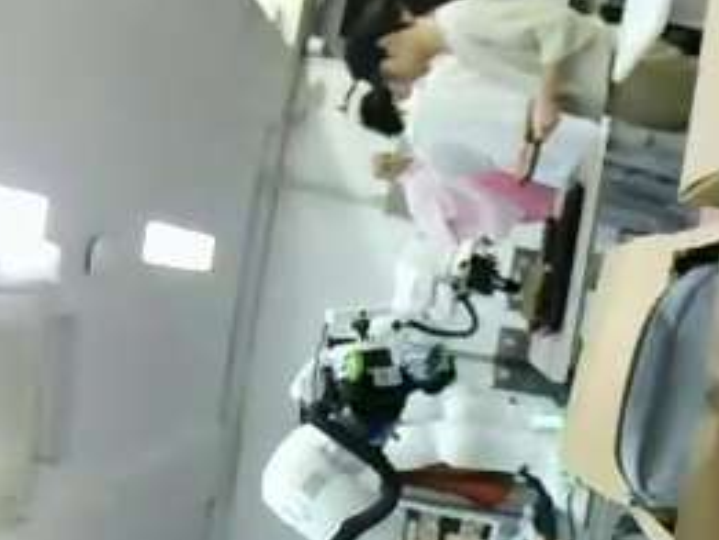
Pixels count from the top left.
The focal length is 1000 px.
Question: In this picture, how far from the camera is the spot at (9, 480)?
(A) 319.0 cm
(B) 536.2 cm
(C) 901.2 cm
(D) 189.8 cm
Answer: (A) 319.0 cm

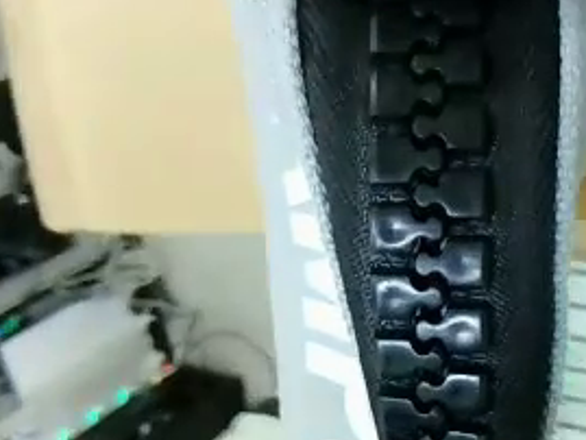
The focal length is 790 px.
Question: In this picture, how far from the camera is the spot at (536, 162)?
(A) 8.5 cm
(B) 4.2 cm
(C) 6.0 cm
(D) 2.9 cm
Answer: (A) 8.5 cm

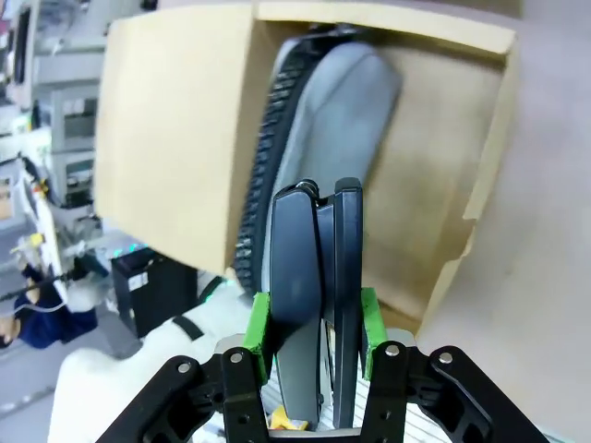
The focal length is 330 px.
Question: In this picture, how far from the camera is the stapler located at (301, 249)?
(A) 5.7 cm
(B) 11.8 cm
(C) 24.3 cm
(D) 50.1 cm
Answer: (B) 11.8 cm

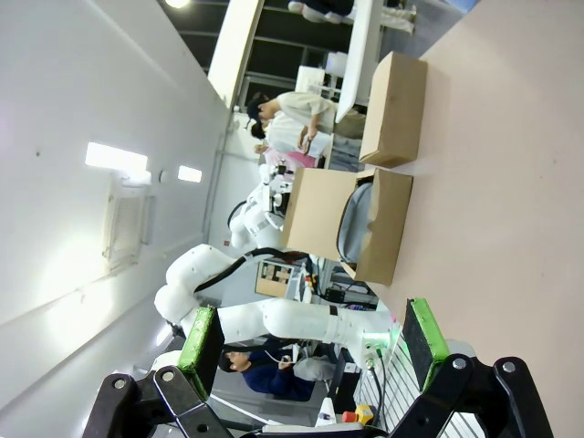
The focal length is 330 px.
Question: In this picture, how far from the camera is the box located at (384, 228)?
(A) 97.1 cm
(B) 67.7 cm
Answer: (B) 67.7 cm

